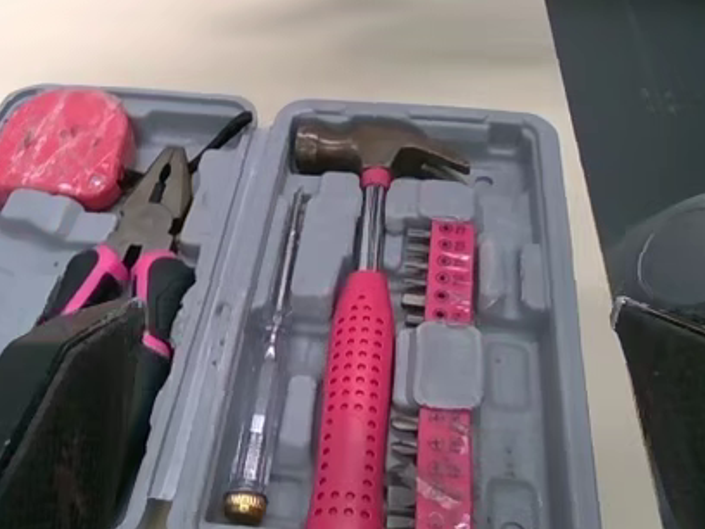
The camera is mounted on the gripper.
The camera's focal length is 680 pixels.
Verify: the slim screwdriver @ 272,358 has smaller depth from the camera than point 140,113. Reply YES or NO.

YES.

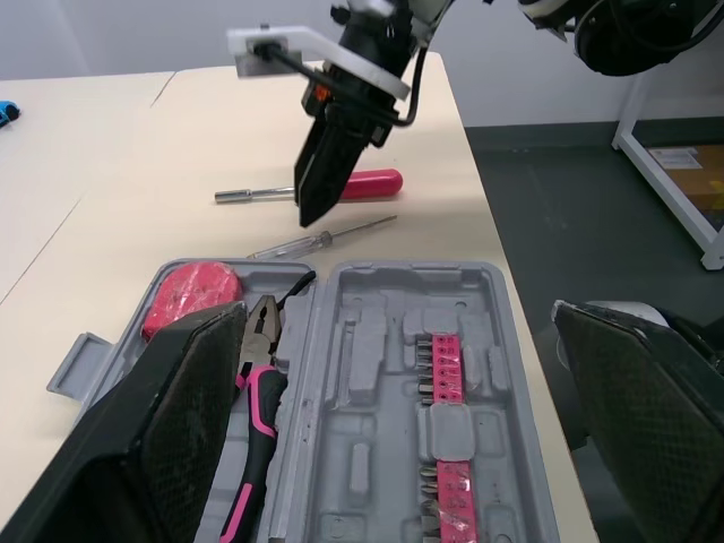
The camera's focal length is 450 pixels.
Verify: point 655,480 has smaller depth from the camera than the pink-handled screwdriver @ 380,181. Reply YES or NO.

YES.

